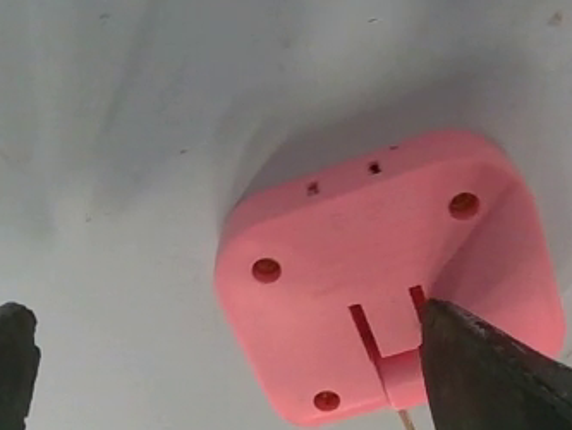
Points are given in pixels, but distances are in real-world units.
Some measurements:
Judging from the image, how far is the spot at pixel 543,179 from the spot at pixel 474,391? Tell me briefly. I get 0.057 metres.
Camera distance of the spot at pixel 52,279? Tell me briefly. That's 0.168 metres.
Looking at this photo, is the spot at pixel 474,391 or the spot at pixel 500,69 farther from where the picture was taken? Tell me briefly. The spot at pixel 500,69, it's more distant.
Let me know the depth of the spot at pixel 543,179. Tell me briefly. Close to 0.157 metres.
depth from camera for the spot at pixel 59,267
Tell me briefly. Roughly 0.167 metres.
